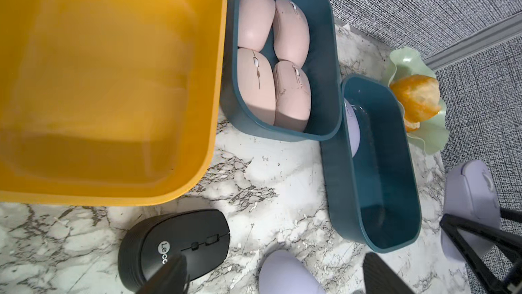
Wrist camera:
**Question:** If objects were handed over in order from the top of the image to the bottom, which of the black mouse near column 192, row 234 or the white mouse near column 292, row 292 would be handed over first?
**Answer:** the black mouse

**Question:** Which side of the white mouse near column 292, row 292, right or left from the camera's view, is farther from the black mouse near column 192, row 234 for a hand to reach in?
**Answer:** right

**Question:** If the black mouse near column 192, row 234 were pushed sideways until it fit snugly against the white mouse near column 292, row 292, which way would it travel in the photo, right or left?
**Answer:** right

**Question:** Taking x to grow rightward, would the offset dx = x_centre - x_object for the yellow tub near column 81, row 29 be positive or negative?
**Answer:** positive

